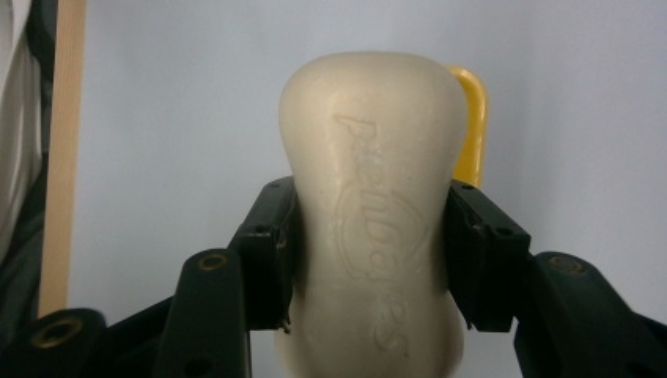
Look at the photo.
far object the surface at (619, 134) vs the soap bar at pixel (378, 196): surface at (619, 134)
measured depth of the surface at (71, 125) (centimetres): 22.5
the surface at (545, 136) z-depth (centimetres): 23.2
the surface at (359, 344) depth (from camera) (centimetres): 7.3
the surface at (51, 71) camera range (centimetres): 27.2
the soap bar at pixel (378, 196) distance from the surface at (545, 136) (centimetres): 21.3
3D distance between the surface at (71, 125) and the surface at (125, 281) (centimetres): 11.0
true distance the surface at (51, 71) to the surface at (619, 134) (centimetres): 42.8
